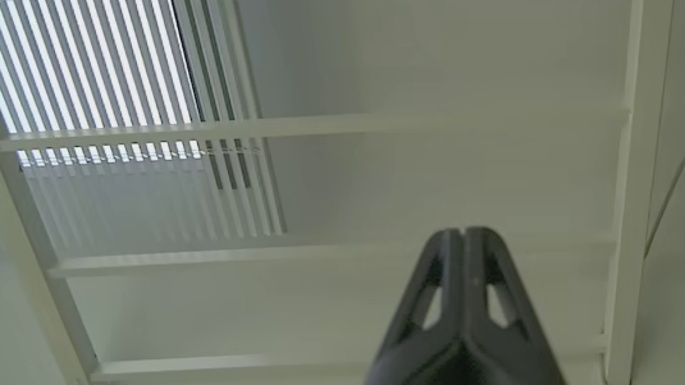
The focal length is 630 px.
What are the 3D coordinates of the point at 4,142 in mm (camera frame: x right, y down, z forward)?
(-425, -63, 864)

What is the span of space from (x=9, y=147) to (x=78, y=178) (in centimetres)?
26.3

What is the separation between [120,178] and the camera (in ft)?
3.686

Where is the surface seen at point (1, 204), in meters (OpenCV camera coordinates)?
(-0.442, 0.016, 0.893)

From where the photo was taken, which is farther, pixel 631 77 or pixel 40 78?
pixel 40 78

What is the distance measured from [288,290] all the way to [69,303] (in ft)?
1.042

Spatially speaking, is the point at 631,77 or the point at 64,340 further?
the point at 64,340

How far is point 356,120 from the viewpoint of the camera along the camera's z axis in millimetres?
771

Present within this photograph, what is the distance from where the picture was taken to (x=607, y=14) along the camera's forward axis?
35.03 inches

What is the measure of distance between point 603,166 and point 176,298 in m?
0.737

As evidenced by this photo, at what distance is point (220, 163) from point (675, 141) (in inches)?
28.87

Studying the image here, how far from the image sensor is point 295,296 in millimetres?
1046

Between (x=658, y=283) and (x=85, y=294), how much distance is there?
3.092 feet

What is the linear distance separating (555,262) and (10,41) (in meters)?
0.858

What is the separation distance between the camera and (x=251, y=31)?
97.6 centimetres

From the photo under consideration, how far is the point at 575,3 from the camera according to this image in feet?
2.923

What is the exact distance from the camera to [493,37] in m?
0.934

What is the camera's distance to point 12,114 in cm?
96.2

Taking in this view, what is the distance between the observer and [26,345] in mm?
1142

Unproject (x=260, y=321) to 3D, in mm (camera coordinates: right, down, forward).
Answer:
(-129, 211, 1044)
